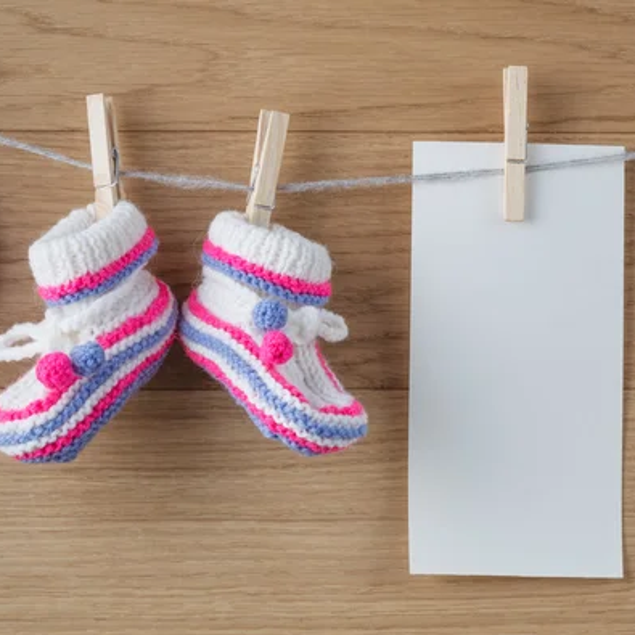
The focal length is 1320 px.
The point at (203, 131) is at a depth of 64.2 centimetres.
In camera coordinates, the knitted baby bootie located at (84, 336) has a depth of 59.5 centimetres.
Judging by eye, the white paper card located at (515, 368) is 64.6 centimetres from the camera.
The image puts the wooden clothespin located at (515, 142) at a depth of 63.4 centimetres.
From the lens, the point at (249, 42) is about 64.2 centimetres away.
The z-distance from the camera to the point at (248, 520) is 64.8 centimetres.
